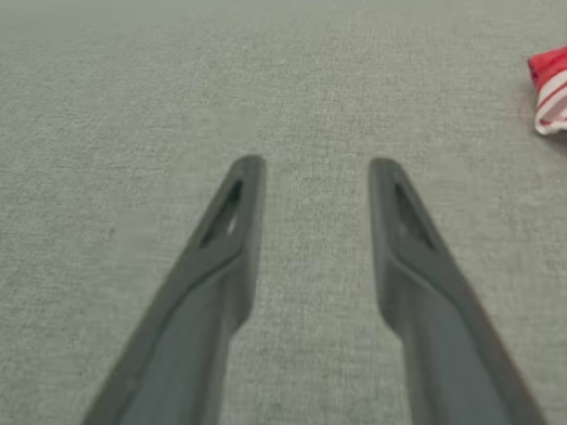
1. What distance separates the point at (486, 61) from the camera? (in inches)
10.8in
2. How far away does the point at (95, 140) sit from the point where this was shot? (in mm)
267mm
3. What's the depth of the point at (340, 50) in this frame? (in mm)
304mm
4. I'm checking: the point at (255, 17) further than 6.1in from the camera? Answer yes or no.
Yes
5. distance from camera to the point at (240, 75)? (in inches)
11.7in
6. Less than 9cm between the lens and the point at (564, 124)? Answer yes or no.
No
